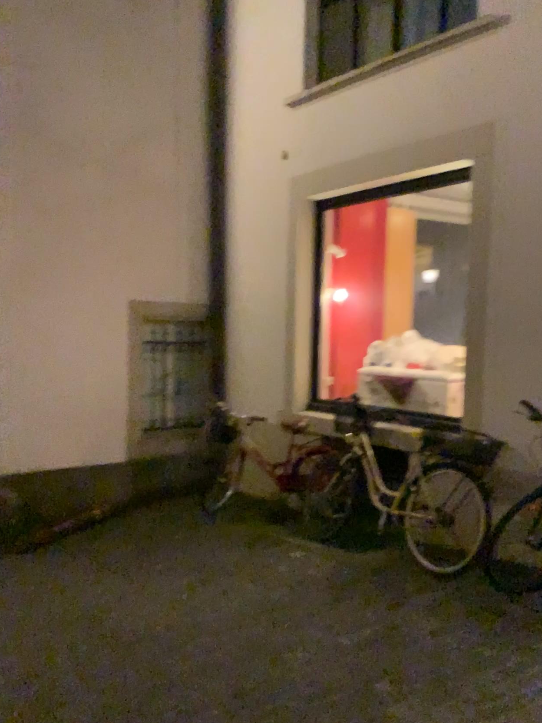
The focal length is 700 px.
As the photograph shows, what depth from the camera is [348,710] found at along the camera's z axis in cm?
281

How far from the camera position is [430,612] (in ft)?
12.5

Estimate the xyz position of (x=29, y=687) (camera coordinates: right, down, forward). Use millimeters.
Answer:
(-1112, 1502, 3199)

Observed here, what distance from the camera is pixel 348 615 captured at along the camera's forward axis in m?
3.84

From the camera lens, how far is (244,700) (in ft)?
9.64

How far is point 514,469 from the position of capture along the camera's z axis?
440 cm

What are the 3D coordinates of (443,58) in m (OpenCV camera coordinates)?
(1.18, -2.07, 4.81)

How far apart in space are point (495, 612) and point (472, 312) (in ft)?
6.37

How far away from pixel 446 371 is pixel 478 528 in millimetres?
1094

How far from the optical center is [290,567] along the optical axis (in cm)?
476

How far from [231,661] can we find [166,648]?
1.32 ft

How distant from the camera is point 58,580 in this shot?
16.0ft

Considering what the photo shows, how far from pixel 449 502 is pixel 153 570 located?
212cm

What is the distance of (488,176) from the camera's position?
4.57 metres

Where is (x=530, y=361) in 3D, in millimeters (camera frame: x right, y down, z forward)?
(1613, 3, 4329)

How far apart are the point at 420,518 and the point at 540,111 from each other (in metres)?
2.71

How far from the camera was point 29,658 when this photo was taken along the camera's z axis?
11.6 ft
